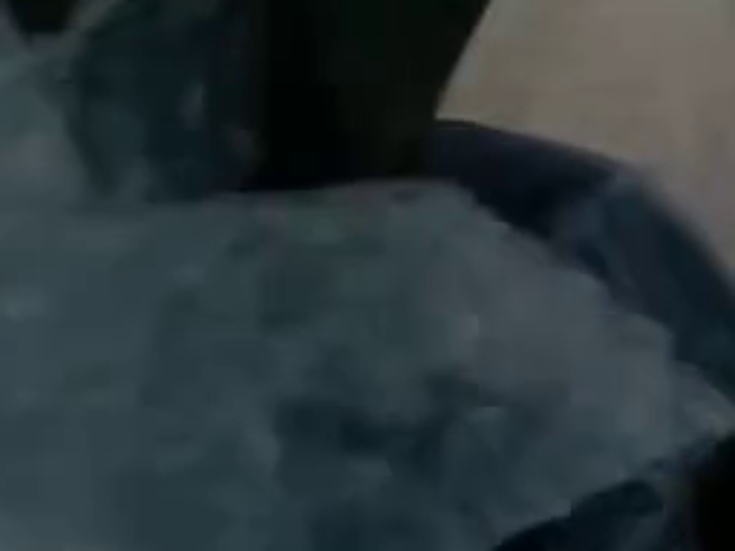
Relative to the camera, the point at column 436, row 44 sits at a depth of 9.0 cm.
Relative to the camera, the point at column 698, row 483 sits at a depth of 8.5 cm.
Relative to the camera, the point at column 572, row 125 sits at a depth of 21.4 cm.
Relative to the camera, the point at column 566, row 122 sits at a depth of 21.5 cm.
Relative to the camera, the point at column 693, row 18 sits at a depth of 21.5 cm.
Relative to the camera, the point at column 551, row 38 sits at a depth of 22.1 cm.
